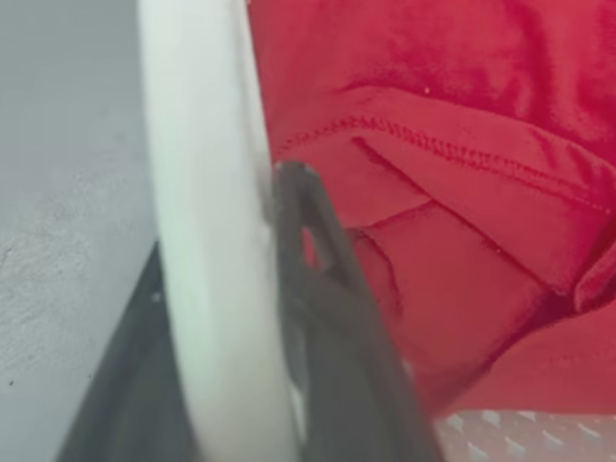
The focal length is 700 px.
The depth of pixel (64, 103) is 43.1 cm.
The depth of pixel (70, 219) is 43.1 cm.
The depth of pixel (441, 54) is 21.7 cm.
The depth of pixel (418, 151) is 20.4 cm.
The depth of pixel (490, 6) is 21.8 cm.
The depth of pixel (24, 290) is 42.7 cm.
